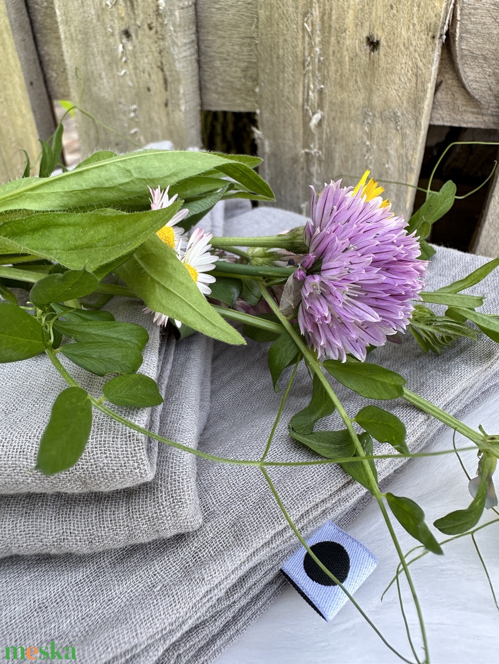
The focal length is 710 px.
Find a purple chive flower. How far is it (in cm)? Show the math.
Position in the image: (356, 271)
Edges: (343, 361), (367, 171)
Size in the image = √((367 − 343)² + (361 − 171)²) = 192 px
Real size ≈ 3.8 cm
Distance from the camera = focal length × real size ÷ size in the image = 710 × 3.8 ÷ 192 = 14.1 cm
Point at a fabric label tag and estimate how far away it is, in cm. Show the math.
Position in the image: (336, 562)
Edges: (303, 598), (354, 537)
Size in the image = √((354 − 303)² + (598 − 537)²) = 80 px
Real size ≈ 1.6 cm
Distance from the camera = focal length × real size ÷ size in the image = 710 × 1.6 ÷ 80 = 14.2 cm
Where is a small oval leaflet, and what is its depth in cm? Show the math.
Position in the image: (65, 431)
Edges: (50, 474), (81, 387)
Size in the image = √((81 − 50)² + (474 − 387)²) = 92 px
Real size ≈ 1.5 cm
Distance from the camera = focal length × real size ÷ size in the image = 710 × 1.5 ÷ 92 = 11.6 cm
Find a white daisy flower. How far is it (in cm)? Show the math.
Position in the image: (200, 259)
Edges: (197, 228), (203, 294)
Size in the image = √((203 − 197)² + (294 − 228)²) = 66 px
Real size ≈ 1.4 cm
Distance from the camera = focal length × real size ÷ size in the image = 710 × 1.4 ÷ 66 = 15.1 cm
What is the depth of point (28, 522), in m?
0.13
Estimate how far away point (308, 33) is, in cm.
20.4
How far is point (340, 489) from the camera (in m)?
0.14
